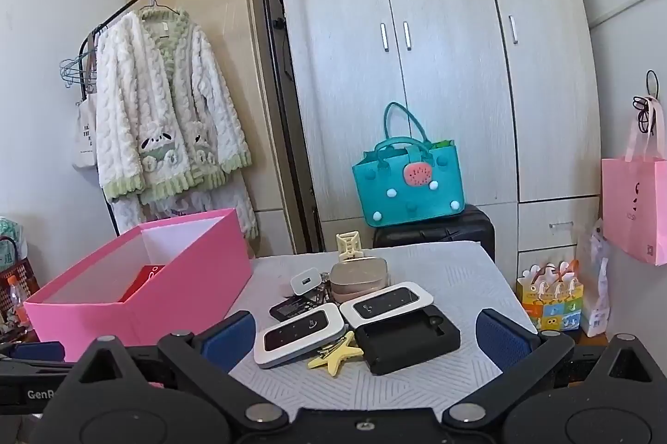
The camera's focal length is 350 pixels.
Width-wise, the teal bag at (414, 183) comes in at twenty-nine centimetres.
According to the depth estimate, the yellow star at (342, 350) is thirty centimetres from the camera.
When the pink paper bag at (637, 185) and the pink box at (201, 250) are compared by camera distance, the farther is the pink paper bag.
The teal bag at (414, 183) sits ninety-four centimetres from the camera.
